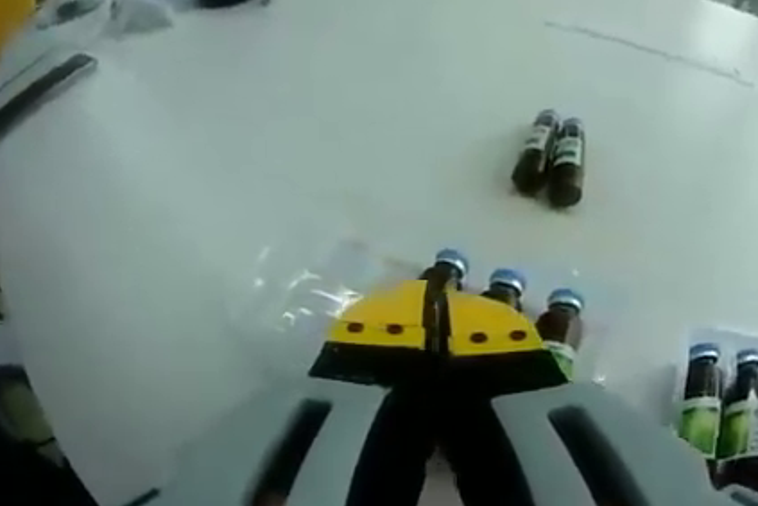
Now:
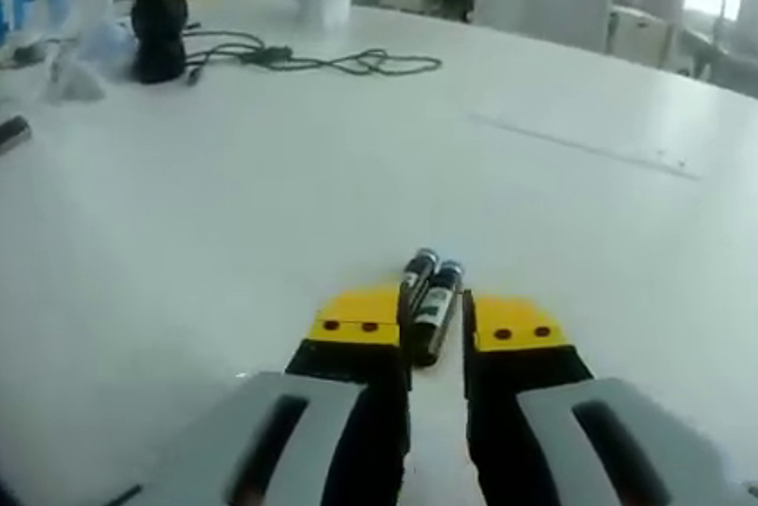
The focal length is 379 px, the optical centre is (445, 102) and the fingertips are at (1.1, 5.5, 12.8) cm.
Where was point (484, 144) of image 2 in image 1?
[567, 42]
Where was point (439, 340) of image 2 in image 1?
[580, 178]
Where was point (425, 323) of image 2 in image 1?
[565, 164]
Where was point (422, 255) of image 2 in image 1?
[545, 115]
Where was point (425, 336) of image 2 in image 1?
[566, 174]
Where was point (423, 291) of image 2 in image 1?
[555, 141]
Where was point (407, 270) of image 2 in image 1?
[536, 125]
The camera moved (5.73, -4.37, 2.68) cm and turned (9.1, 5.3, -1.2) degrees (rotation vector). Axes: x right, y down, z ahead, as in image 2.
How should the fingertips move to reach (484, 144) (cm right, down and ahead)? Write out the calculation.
Match in image 1: (567, 42)
Lens distortion: too large to triangulate
Depth by eye ≈ 39.4 cm
Right of the camera = (x - centre x) * depth / focal length = (484 - 445) * 39.4 / 379 = 4.1 cm
Down from the camera = (y - centre y) * depth / focal length = (144 - 102) * 39.4 / 379 = 4.4 cm
From the fingertips = (right, down, depth) - fingertips = (4.1, 4.4, 39.4) - (1.1, 5.5, 12.8) = (3.0, -1.1, 26.6) cm
If I closed now, would that point be between the fingertips? no
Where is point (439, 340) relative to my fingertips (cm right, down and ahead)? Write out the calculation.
Match in image 1: (580, 178)
Lens distortion: too large to triangulate
Depth by eye ≈ 16.1 cm
Right of the camera ≈ -0.3 cm
Down from the camera ≈ 11.8 cm
From the fingertips = (right, down, depth) - fingertips = (-0.3, 11.8, 16.1) - (1.1, 5.5, 12.8) = (-1.4, 6.3, 3.3) cm
If I closed now, would that point be between the fingertips? no
